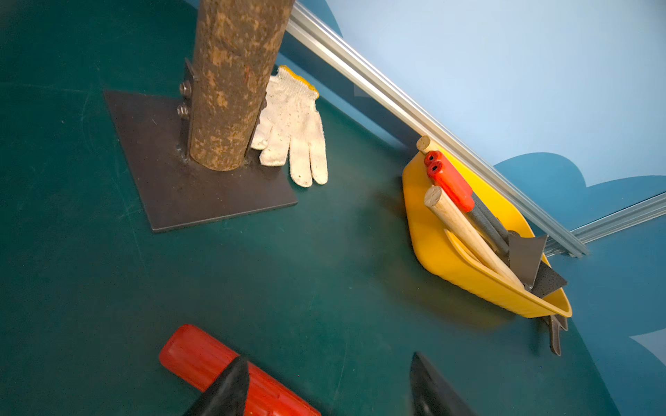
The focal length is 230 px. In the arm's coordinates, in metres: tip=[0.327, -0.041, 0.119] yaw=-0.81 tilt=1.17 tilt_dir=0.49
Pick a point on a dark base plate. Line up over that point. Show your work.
Dark base plate: pixel (188, 194)
Where the gripper would land: (251, 378)
Error right in the picture ~ -0.080 m
Error up in the picture ~ 0.125 m
Picture right, in the arm's axes = (cos(yaw), sin(yaw)) = (cos(-0.81), sin(-0.81)) = (0.689, -0.724)
Picture up, in the arm's axes = (-sin(yaw), cos(yaw)) = (0.724, 0.689)
Move = error right * picture right + error up * picture up = -0.080 * (0.689, -0.724) + 0.125 * (0.724, 0.689) = (0.035, 0.144) m
Goal = tip + move = (0.327, -0.041) + (0.035, 0.144) = (0.362, 0.103) m
Distance to move = sqrt(0.035**2 + 0.144**2) = 0.148 m
Lined up to begin with (within 0.02 m)? 0.148 >= 0.02, so no
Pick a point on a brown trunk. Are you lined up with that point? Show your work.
Brown trunk: pixel (241, 28)
Where the gripper would land: (251, 378)
Error right in the picture ~ -0.075 m
Error up in the picture ~ 0.158 m
Picture right, in the arm's axes = (cos(yaw), sin(yaw)) = (cos(-0.81), sin(-0.81)) = (0.689, -0.724)
Picture up, in the arm's axes = (-sin(yaw), cos(yaw)) = (0.724, 0.689)
Move = error right * picture right + error up * picture up = -0.075 * (0.689, -0.724) + 0.158 * (0.724, 0.689) = (0.063, 0.163) m
Goal = tip + move = (0.327, -0.041) + (0.063, 0.163) = (0.390, 0.122) m
Distance to move = sqrt(0.063**2 + 0.163**2) = 0.175 m
Lined up (within 0.02 m)? 0.175 >= 0.02, so no
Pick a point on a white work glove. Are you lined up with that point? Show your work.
White work glove: pixel (290, 130)
Where the gripper would land: (251, 378)
Error right in the picture ~ -0.001 m
Error up in the picture ~ 0.267 m
Picture right, in the arm's axes = (cos(yaw), sin(yaw)) = (cos(-0.81), sin(-0.81)) = (0.689, -0.724)
Picture up, in the arm's axes = (-sin(yaw), cos(yaw)) = (0.724, 0.689)
Move = error right * picture right + error up * picture up = -0.001 * (0.689, -0.724) + 0.267 * (0.724, 0.689) = (0.193, 0.185) m
Goal = tip + move = (0.327, -0.041) + (0.193, 0.185) = (0.520, 0.144) m
Distance to move = sqrt(0.193**2 + 0.185**2) = 0.267 m
Lined up (within 0.02 m)? 0.267 >= 0.02, so no
